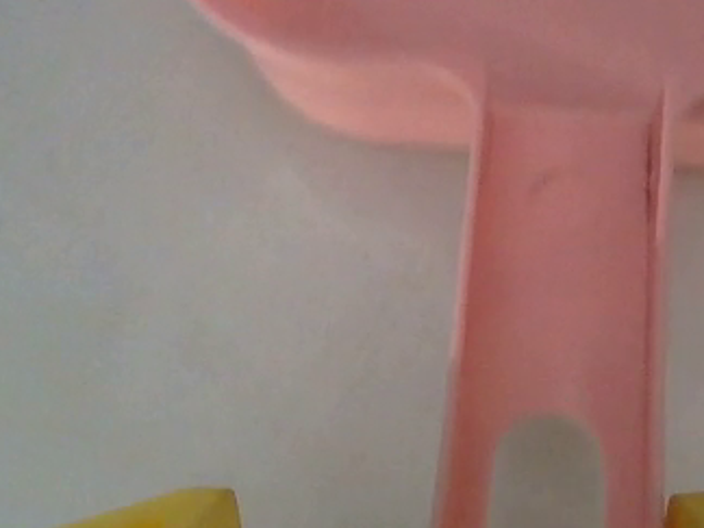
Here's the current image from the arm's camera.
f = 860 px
**Looking at this photo, is the spot at column 576, row 448 or the spot at column 96, row 322 farther from where the picture was taken?**
The spot at column 96, row 322

**What distance is there between the spot at column 190, row 57 and the spot at column 148, row 250? A rough figure will do.**
39 millimeters

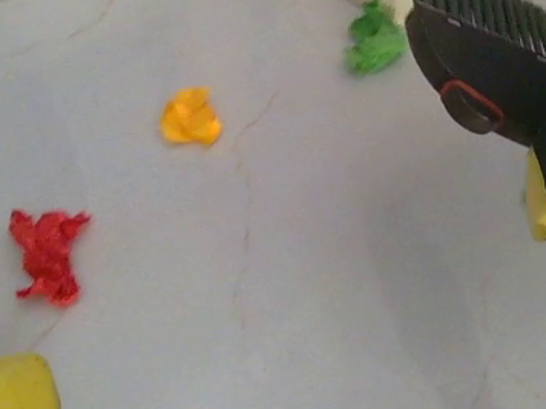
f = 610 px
**Looking at this photo, is the spot at column 347, row 22 or the spot at column 230, row 383 farther from where the picture was taken?**
The spot at column 347, row 22

**What distance is there between the spot at column 195, row 287 and the spot at column 14, row 247? A rough figure will do.**
117 millimeters

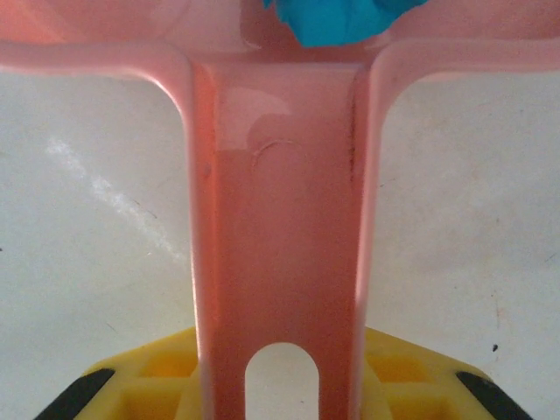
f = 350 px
**Looking at this photo, is the spot at column 86, row 30 or the spot at column 354, row 193 farther from where the picture was taken?**
The spot at column 86, row 30

**What distance is there between the spot at column 354, row 193 and the spot at column 66, row 221? A rough figure will do.**
80 millimeters

